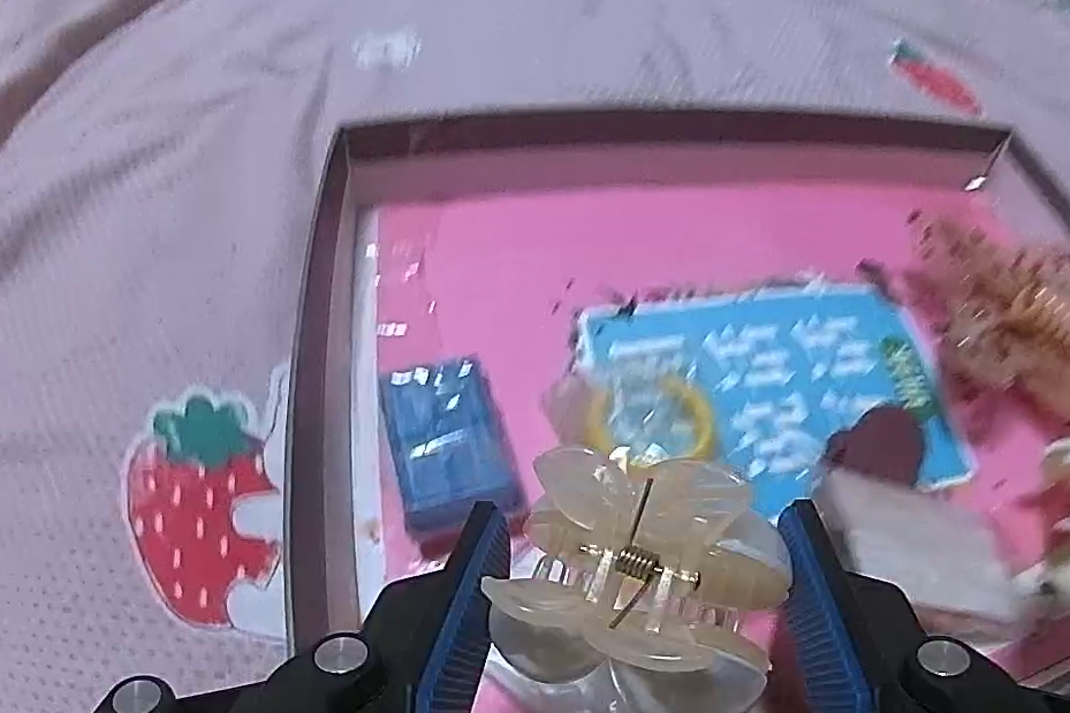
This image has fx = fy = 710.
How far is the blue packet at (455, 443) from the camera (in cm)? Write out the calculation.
Real size: about 3.0 cm
Opposite edges: (392, 460), (506, 431)
Size in the image = sqrt((506 - 392)^2 + (460 - 431)^2) = 118 px
Distance = focal length * real size / size in the image = 710 * 3.0 / 118 = 18.1 cm
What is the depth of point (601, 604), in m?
0.093
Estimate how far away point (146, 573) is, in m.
0.156
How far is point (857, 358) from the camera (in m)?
0.237
